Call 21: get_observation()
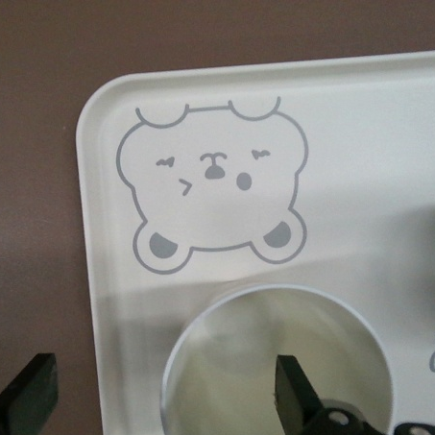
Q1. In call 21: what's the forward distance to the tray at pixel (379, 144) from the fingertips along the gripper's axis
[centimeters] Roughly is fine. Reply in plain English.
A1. Estimated 5 cm.

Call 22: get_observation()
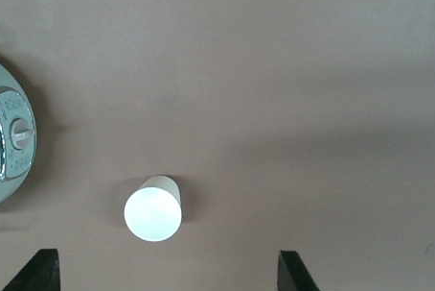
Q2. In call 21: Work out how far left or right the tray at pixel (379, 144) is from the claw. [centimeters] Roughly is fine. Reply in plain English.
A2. About 11 cm to the right, I think.

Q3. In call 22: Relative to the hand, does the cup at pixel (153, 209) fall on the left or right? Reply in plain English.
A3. Left.

